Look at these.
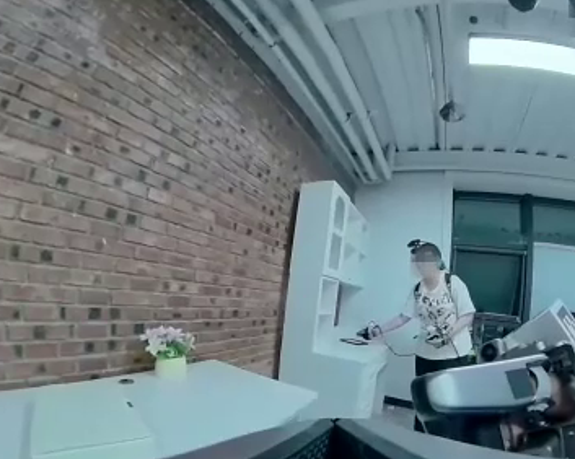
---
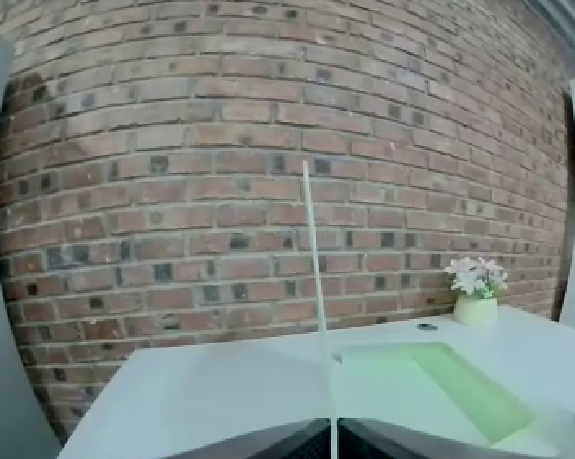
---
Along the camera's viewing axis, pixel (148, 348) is fifty-one centimetres out.
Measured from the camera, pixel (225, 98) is fifty-six centimetres away.
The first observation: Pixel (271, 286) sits one hundred sixty-one centimetres from the camera.
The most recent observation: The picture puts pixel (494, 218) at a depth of seventy centimetres.
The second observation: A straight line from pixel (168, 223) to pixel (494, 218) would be ninety-nine centimetres long.
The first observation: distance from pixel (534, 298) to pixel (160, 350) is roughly three hundred thirty-one centimetres
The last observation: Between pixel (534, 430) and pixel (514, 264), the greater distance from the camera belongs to pixel (514, 264).
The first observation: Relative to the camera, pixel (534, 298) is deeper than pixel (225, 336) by fifty-four centimetres.
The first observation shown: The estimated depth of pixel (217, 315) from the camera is one hundred twenty-two centimetres.
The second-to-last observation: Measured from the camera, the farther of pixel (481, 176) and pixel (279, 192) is pixel (481, 176).
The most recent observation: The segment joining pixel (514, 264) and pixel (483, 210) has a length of thirty-one centimetres.
